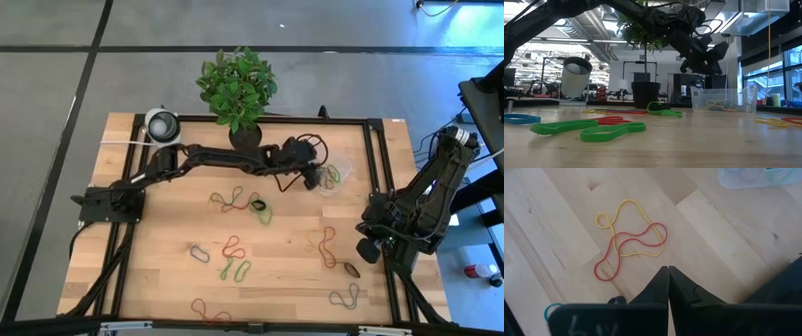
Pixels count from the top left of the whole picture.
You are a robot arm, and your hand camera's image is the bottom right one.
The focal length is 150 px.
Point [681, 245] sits 9 inches from the camera.
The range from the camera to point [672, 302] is 3 inches.
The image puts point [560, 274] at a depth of 10 inches.
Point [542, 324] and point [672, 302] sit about 10 inches from each other.
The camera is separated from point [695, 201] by 9 inches.
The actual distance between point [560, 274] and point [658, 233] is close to 7 inches.
